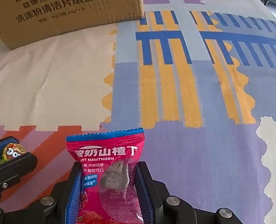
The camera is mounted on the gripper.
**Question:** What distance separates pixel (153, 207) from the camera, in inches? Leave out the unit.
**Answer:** 2.8

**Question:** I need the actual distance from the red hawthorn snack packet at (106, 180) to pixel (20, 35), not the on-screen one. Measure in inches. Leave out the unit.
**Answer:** 10.1

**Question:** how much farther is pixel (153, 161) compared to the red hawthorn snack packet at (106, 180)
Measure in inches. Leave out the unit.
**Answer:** 1.7

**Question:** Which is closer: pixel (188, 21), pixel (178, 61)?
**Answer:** pixel (178, 61)

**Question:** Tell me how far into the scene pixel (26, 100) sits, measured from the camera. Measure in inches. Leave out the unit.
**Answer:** 7.3

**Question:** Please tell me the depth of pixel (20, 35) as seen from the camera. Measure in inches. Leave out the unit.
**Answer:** 8.6

